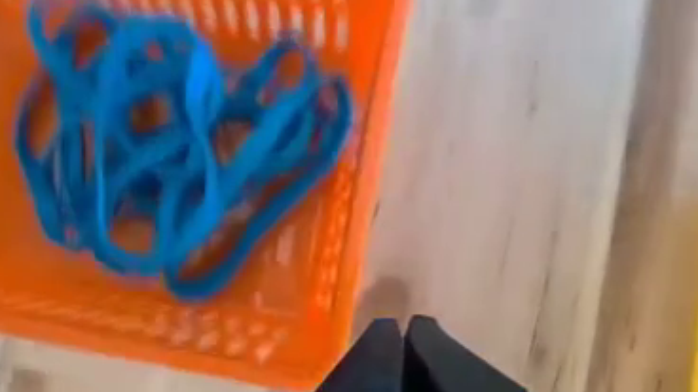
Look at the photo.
Depth of the point at 588,298 from the viewer? Round it. Answer in a sentence. -> The point at 588,298 sits 7 inches from the camera.
What is the distance between the camera and the point at 150,160? Round it. Answer in a sentence. -> In this image, the depth of the point at 150,160 is roughly 7 inches.
Find the depth of the point at 653,358. Round it. Answer in a sentence. -> The point at 653,358 appears at a camera distance of 7 inches.
What's the camera depth reading for the point at 25,40? Round it. Answer in a sentence. -> The point at 25,40 lies at roughly 8 inches from the camera.
depth of the point at 435,10
Round it. Answer in a sentence. -> By my estimate, the point at 435,10 is 8 inches from the camera.
In this image, is the point at 687,150 over 20 inches away from the camera? Answer yes or no. -> No
Taking 18 inches as the threshold, is the point at 587,178 beyond it from the camera? Answer yes or no. -> No
How far is it from the point at 435,10 over to the point at 653,358? Round it. Answer in a sentence. -> The vector from the point at 435,10 to the point at 653,358 has a length of 5 inches.
